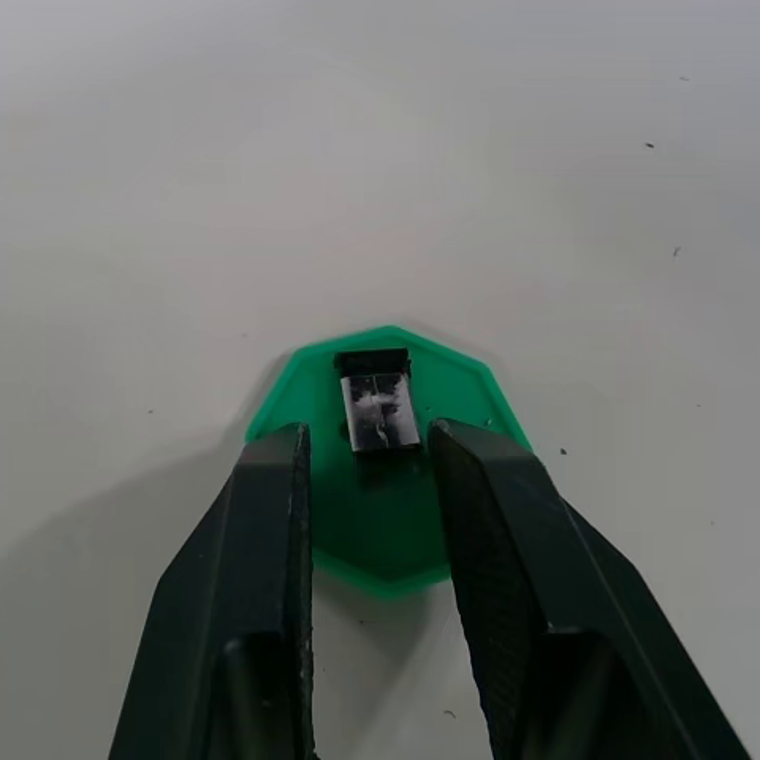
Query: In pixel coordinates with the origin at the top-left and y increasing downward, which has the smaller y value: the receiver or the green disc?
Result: The receiver
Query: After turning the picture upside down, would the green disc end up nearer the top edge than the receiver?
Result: Yes
